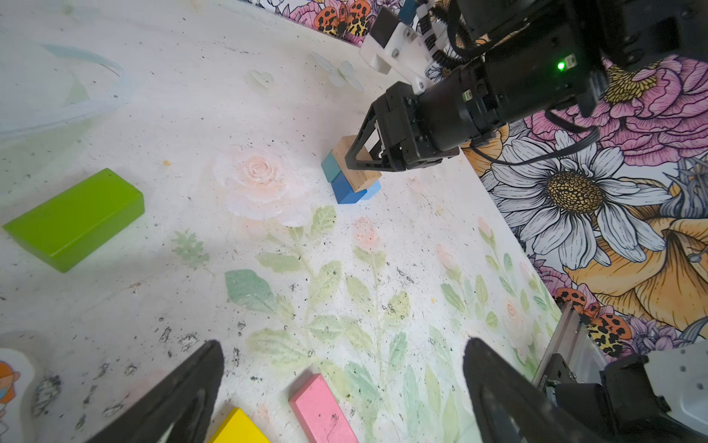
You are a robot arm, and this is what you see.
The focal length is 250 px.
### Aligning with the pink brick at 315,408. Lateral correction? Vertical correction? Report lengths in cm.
Left by 2.2 centimetres; down by 13.0 centimetres

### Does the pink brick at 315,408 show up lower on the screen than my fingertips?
Yes

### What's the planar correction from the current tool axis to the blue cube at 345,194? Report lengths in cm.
Right by 0.3 centimetres; down by 3.5 centimetres

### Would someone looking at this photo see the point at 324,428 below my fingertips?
Yes

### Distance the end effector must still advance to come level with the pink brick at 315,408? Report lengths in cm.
~5.0 centimetres

